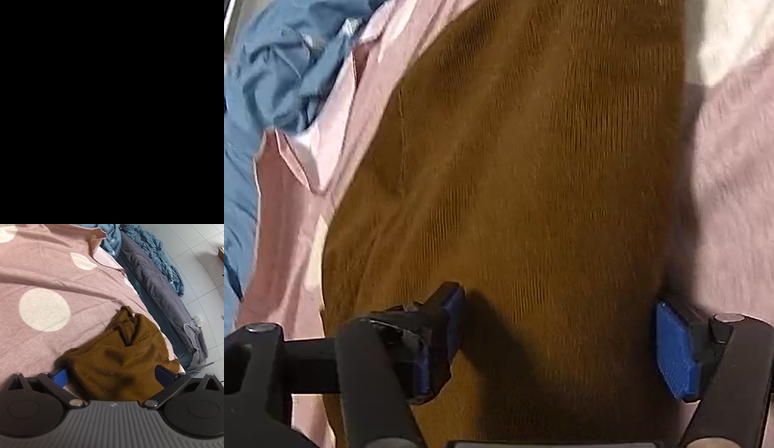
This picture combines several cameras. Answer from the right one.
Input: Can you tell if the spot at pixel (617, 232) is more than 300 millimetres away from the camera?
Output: no
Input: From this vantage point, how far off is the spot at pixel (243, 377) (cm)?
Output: approximately 7.5 centimetres
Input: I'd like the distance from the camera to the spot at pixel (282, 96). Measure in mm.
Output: approximately 544 millimetres
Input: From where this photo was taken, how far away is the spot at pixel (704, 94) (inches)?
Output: approximately 5.7 inches
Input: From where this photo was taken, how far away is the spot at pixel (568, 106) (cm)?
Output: approximately 14.3 centimetres
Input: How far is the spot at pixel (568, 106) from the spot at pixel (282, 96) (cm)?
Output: approximately 48.4 centimetres
